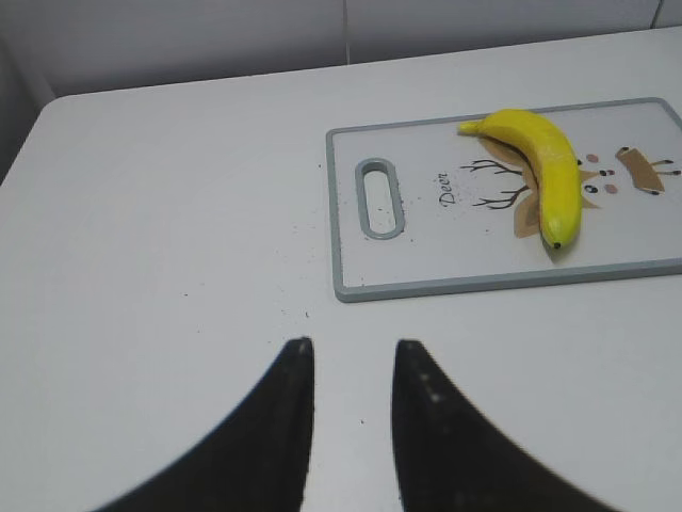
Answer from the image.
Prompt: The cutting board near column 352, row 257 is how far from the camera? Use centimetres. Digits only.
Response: 44.9

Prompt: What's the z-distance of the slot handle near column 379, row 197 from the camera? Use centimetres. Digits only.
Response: 49.8

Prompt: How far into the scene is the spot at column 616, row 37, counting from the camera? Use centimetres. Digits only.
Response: 66.9

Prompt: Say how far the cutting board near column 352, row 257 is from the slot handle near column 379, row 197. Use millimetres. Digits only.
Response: 79

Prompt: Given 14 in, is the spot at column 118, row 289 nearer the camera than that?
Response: No

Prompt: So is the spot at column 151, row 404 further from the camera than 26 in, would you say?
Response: No

